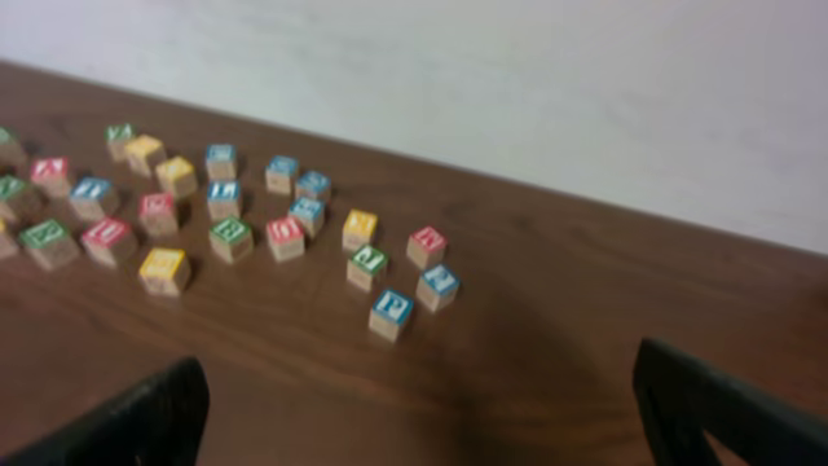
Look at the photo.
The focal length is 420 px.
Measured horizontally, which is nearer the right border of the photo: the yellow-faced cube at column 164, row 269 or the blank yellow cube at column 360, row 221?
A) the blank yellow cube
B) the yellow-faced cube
A) the blank yellow cube
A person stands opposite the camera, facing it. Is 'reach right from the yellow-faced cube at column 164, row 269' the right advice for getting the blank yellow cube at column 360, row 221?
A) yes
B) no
B) no
